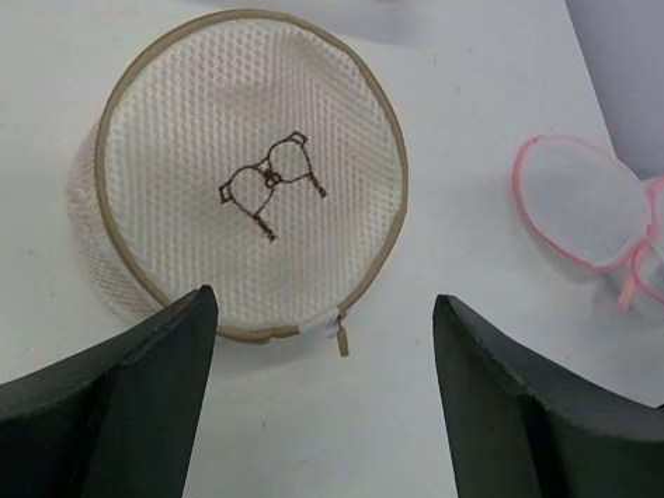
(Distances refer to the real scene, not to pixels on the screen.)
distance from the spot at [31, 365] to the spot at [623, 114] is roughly 738 millimetres
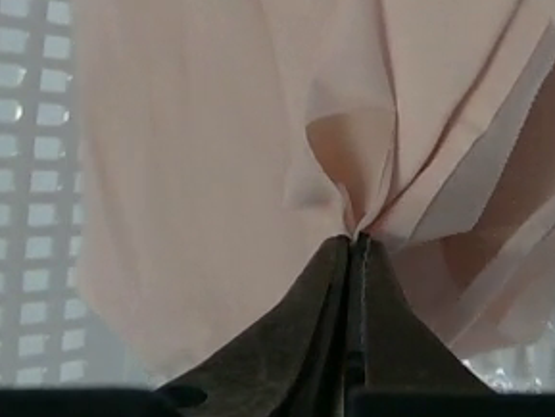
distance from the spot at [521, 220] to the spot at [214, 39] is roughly 80 millimetres
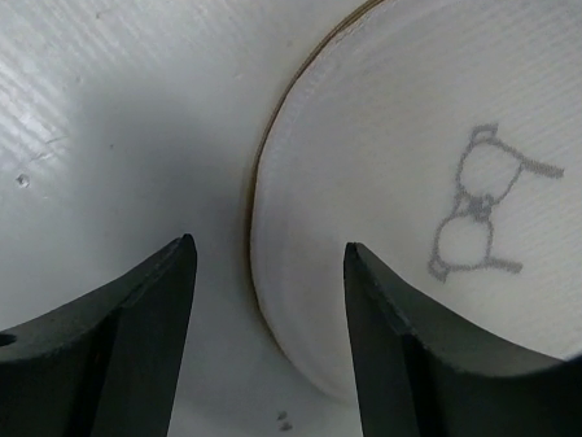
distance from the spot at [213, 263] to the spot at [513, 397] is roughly 119 millimetres
